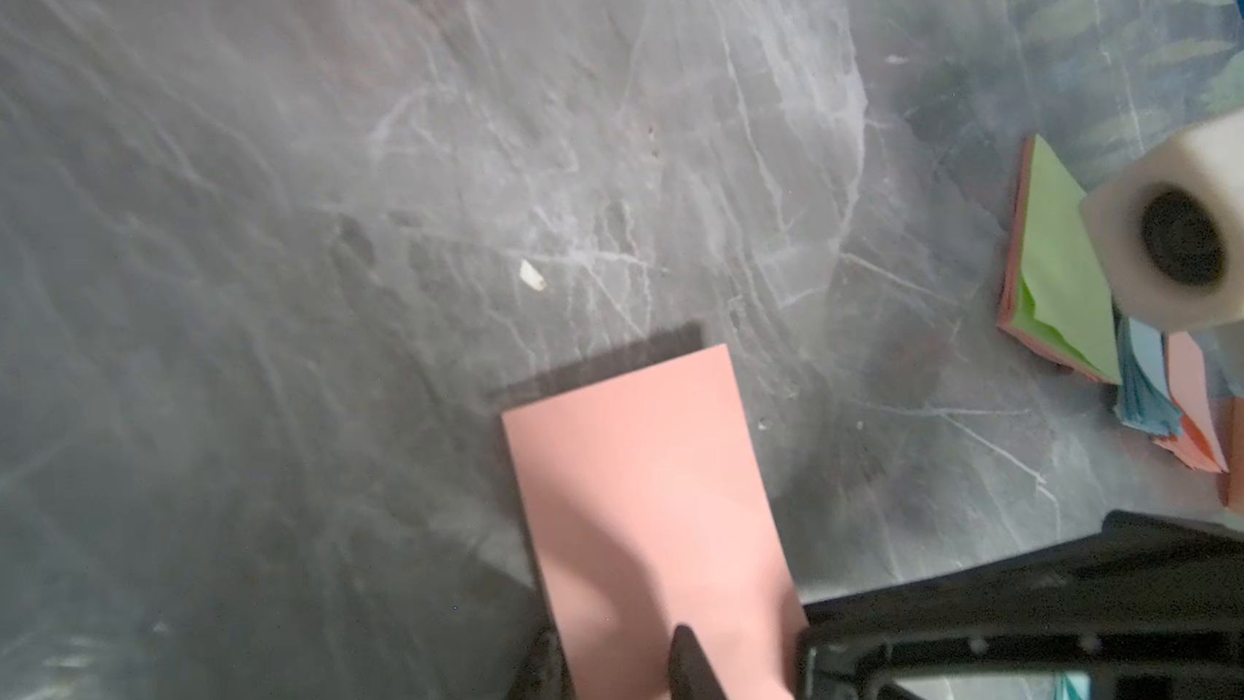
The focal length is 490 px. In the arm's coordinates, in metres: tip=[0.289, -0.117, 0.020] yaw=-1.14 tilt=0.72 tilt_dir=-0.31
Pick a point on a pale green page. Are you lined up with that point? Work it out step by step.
Pale green page: at (1061, 273)
Where the gripper would land, going straight down: (624, 651)
Gap right in the picture ≈ 0.203 m
Gap up in the picture ≈ 0.092 m
Picture right, in the arm's axes = (cos(yaw), sin(yaw)) = (cos(-1.14), sin(-1.14)) = (0.418, -0.909)
Picture up, in the arm's axes = (-sin(yaw), cos(yaw)) = (0.909, 0.418)
Move = gap right * picture right + gap up * picture up = 0.203 * (0.418, -0.909) + 0.092 * (0.909, 0.418) = (0.168, -0.146) m
Target = tip + move = (0.289, -0.117) + (0.168, -0.146) = (0.457, -0.263) m
Length of the move = sqrt(0.168^2 + (-0.146)^2) = 0.223 m
Lined up (within 0.02 m)? 0.223 >= 0.02, so no
